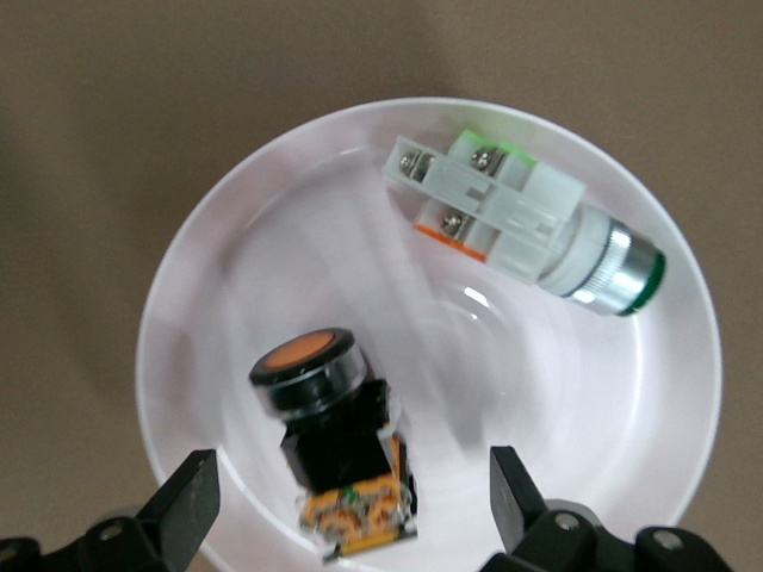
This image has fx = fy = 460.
In the wrist camera image, what side-to-side and up-down translation aligns the tool tip with the white plate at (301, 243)? Tell me briefly. Answer: Roughly 1.6 centimeters left and 7.5 centimeters up.
From this vantage point, how far off is the white plate? Answer in a sentence. Answer: It's roughly 15.0 centimeters from the lens.
